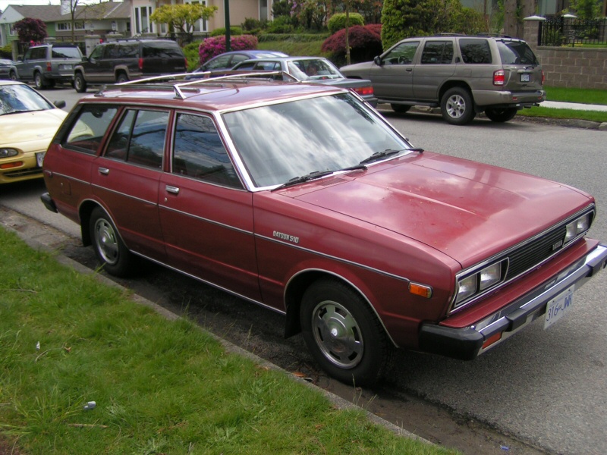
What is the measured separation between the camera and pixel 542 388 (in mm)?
3758

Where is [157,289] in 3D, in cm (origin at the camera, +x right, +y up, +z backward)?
(-130, -55, -561)

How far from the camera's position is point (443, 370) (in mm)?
4062

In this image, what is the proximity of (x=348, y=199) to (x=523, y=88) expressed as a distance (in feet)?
34.1

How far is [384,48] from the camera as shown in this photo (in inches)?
856

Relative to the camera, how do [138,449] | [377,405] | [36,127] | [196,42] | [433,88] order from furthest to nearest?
[196,42] → [433,88] → [36,127] → [377,405] → [138,449]

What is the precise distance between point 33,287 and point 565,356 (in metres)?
4.02

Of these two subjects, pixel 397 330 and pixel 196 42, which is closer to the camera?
pixel 397 330

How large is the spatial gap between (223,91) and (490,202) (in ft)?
7.50

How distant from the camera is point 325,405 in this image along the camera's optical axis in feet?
11.0

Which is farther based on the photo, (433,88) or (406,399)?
(433,88)

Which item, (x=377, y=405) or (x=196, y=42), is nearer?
(x=377, y=405)

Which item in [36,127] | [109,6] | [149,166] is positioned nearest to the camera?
[149,166]

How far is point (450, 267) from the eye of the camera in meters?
3.18

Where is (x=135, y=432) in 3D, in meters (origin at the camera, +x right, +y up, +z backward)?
(-0.85, -1.03, -3.18)

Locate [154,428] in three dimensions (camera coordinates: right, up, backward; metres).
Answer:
(-0.76, -1.02, -3.20)

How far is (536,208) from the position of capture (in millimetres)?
3922

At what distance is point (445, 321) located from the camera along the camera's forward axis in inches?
131

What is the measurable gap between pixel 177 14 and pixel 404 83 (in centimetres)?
2857

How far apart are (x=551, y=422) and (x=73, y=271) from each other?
12.9 feet

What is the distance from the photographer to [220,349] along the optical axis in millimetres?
3971

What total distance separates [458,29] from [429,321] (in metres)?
20.1

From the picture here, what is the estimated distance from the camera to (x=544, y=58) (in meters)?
18.8
